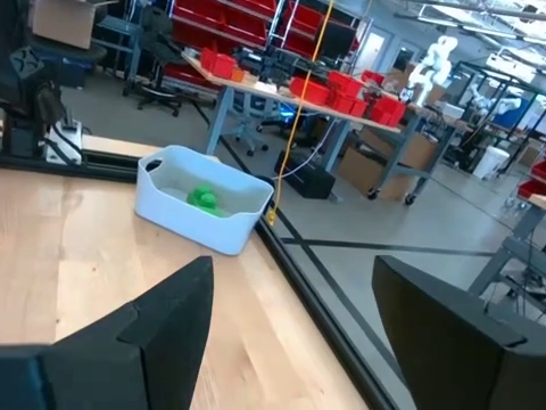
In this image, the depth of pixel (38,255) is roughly 0.40 metres.
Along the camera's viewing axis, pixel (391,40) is 4.97 metres out.
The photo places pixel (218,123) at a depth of 2.79 metres.
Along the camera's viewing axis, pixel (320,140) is 3.86 metres out.
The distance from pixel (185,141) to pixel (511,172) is 4.95 metres.
